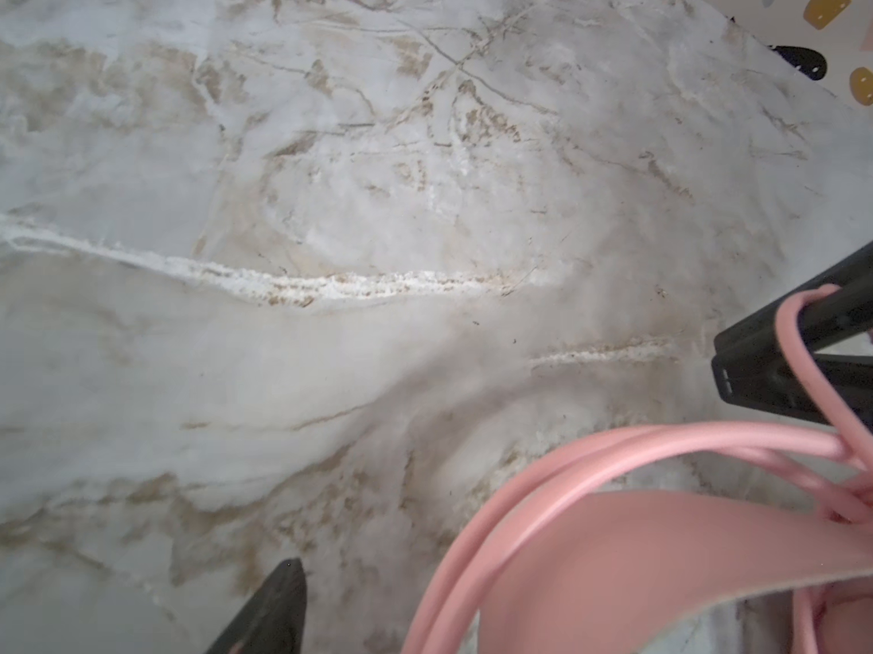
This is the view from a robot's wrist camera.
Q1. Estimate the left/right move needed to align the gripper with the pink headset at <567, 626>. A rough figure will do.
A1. Right by 1 in.

